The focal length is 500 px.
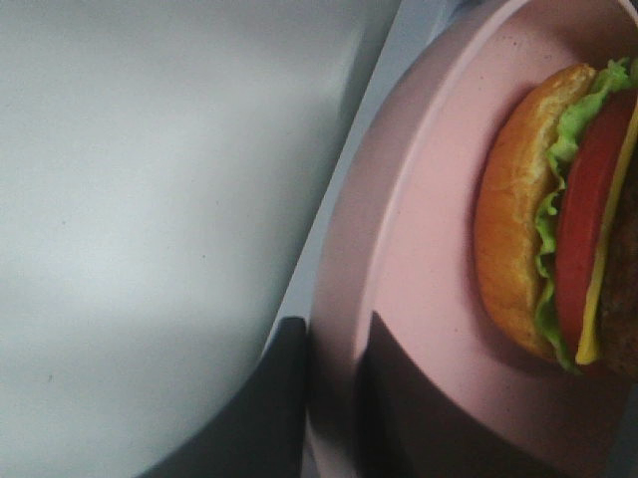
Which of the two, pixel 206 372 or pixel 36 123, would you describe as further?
pixel 206 372

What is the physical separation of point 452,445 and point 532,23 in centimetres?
12.7

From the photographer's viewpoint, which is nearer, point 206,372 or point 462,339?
point 462,339

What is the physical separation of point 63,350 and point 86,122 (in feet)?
0.268

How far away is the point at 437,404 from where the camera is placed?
7.8 cm

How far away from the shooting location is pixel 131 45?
18.4 centimetres

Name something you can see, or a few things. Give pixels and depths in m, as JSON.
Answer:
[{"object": "pink plate", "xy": [428, 260], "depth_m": 0.152}, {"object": "burger", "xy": [553, 219], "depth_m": 0.152}]

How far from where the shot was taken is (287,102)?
0.231 meters

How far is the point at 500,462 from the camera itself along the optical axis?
63 millimetres

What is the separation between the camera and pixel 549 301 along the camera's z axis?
0.156 metres

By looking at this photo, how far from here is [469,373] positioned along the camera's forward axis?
167 mm

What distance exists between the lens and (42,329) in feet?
0.574

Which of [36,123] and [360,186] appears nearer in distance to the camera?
[360,186]

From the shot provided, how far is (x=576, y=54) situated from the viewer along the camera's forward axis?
0.160 metres

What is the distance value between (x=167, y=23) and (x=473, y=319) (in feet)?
0.511

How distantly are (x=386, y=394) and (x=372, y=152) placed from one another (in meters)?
0.048

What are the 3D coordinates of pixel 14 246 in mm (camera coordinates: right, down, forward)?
(-101, 9, 167)

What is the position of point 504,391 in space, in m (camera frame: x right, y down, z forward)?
(0.065, 0.060, 0.176)
